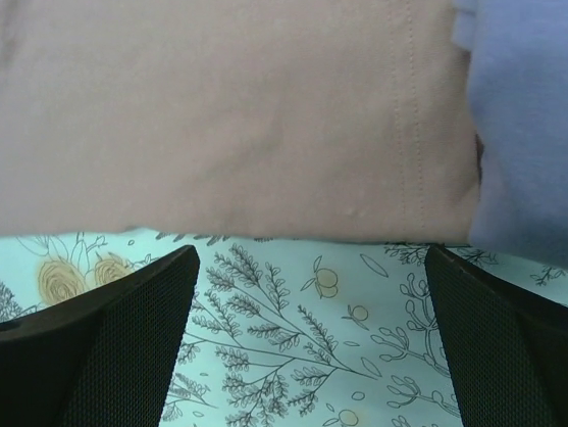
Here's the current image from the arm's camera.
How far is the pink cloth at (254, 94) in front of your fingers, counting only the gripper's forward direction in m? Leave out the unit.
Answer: 0.05
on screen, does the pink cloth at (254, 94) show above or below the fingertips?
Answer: above
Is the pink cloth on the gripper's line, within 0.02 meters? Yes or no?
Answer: no
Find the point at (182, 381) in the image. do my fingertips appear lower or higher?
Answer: higher
